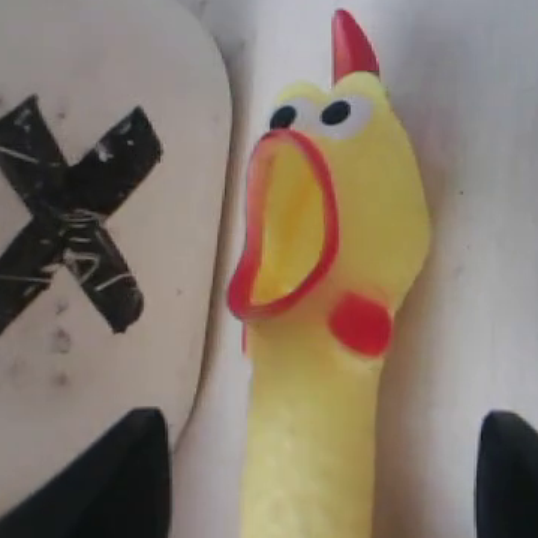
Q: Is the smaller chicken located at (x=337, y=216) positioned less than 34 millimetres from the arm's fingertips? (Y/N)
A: N
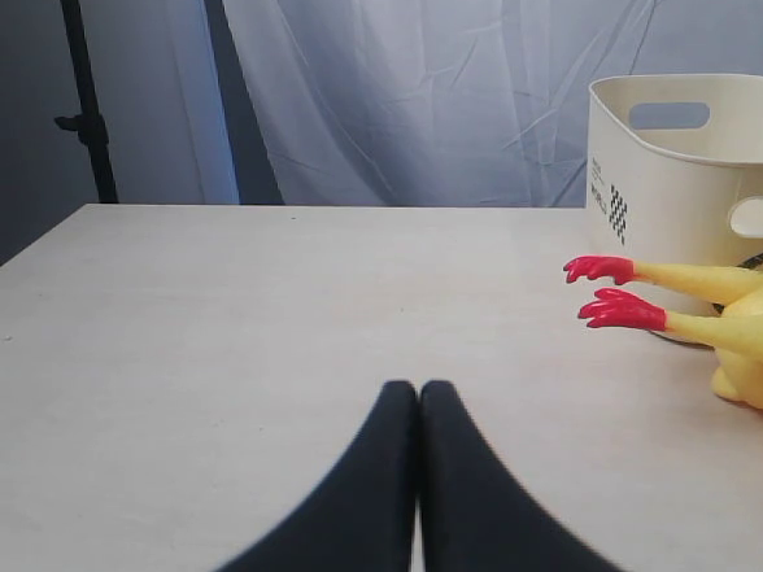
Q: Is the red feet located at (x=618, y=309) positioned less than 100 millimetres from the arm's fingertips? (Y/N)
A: N
